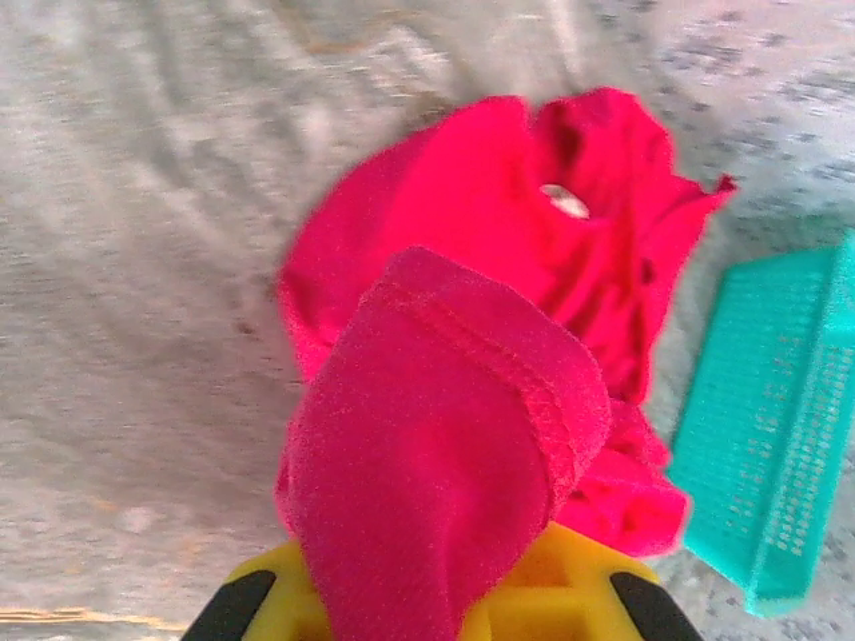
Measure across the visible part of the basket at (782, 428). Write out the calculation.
Actual size ≈ 30.4 cm
Edges: (726, 578), (808, 250)
Size in the image = √((808 − 726)² + (578 − 250)²) = 338 px
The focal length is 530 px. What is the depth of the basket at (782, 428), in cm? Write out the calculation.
Distance = focal length × actual size / size in the image = 530 × 30.4 / 338 = 47.7 cm
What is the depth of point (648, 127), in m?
0.374
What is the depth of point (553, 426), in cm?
7.3
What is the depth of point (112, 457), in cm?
18.8
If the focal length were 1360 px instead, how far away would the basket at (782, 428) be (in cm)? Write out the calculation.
Distance = focal length × actual size / size in the image = 1360 × 30.4 / 338 = 122.3 cm
